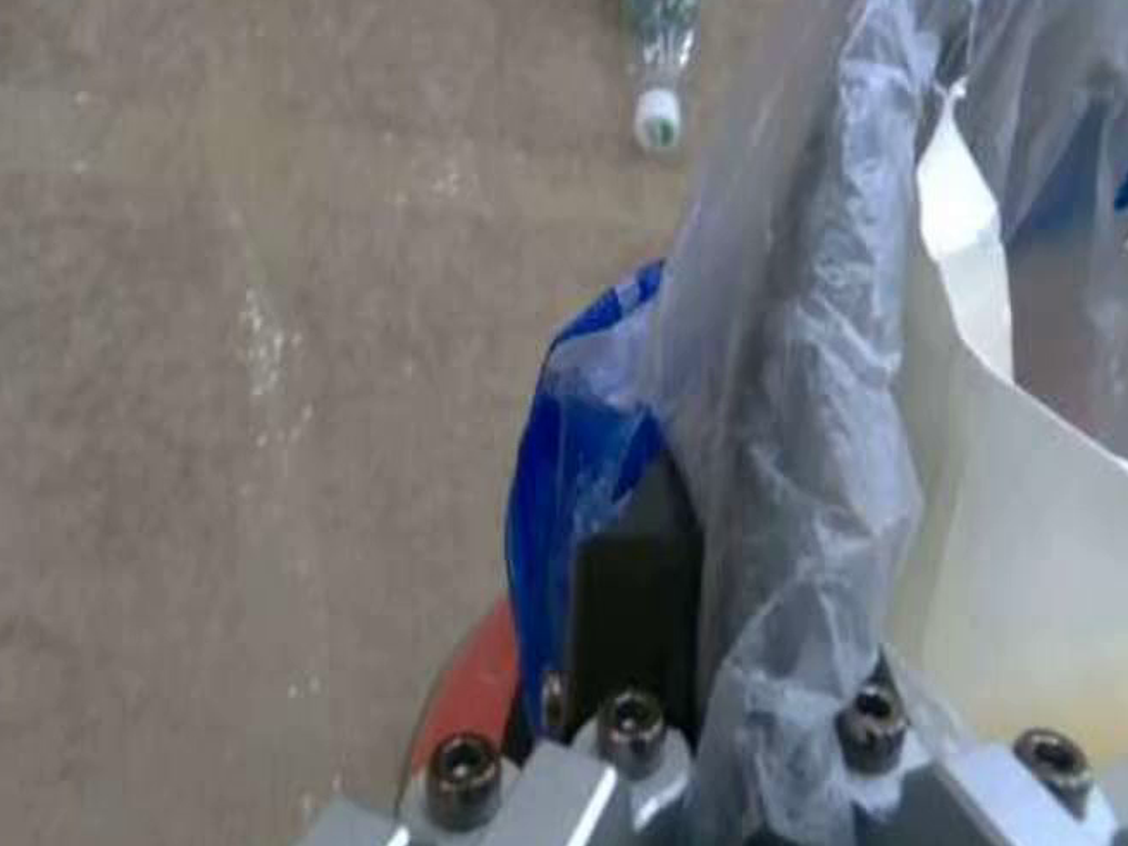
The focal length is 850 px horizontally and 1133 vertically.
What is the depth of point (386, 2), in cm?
57.6
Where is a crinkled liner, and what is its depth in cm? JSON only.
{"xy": [1085, 16], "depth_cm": 13.4}
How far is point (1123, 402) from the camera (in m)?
0.178
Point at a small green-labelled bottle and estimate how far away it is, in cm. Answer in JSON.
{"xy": [650, 4], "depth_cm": 62.8}
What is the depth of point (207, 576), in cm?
42.1
